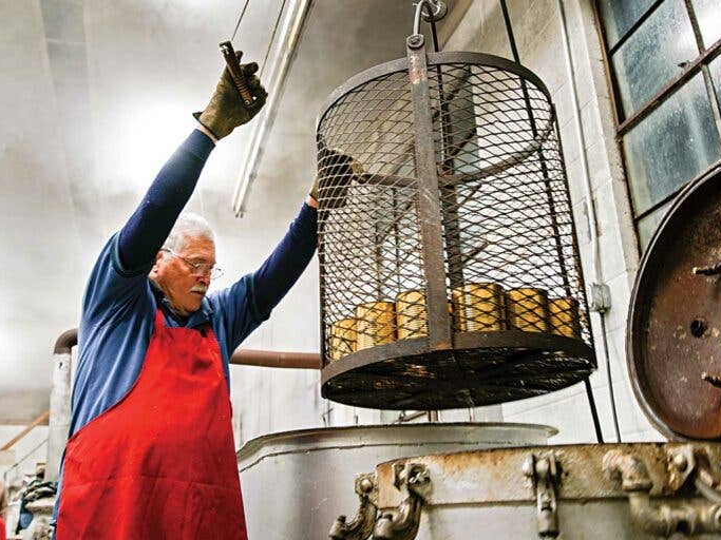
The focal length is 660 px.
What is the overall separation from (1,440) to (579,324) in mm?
17717

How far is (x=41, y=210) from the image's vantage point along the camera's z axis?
18.7 feet

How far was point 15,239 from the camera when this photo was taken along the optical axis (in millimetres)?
6289

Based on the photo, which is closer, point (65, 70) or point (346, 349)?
point (346, 349)

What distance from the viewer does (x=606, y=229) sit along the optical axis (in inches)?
92.7

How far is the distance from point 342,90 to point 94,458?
3.33ft

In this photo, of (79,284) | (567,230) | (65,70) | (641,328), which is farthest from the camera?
(79,284)

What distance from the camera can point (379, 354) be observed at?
1259 mm

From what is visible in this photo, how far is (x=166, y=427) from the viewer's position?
157 cm

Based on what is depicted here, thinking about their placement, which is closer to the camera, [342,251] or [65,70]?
[342,251]

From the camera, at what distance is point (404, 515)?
1.06 metres

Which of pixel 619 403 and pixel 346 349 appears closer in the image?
pixel 346 349

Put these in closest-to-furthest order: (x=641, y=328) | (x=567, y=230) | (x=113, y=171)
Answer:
(x=641, y=328) → (x=567, y=230) → (x=113, y=171)

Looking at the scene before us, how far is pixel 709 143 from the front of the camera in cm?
208

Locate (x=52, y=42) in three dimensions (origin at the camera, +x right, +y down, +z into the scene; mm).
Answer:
(-1791, -1324, 3912)

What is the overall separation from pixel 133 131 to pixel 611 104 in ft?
10.7

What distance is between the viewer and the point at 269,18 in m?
3.67

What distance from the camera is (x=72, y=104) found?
14.4ft

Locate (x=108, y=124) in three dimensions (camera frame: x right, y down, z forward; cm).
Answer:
(-171, -99, 456)

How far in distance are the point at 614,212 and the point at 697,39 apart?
0.63 metres

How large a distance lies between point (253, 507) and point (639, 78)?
207 cm

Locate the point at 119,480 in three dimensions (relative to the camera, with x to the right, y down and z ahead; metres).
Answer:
(-0.54, 0.47, 1.50)

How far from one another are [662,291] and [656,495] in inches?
24.7
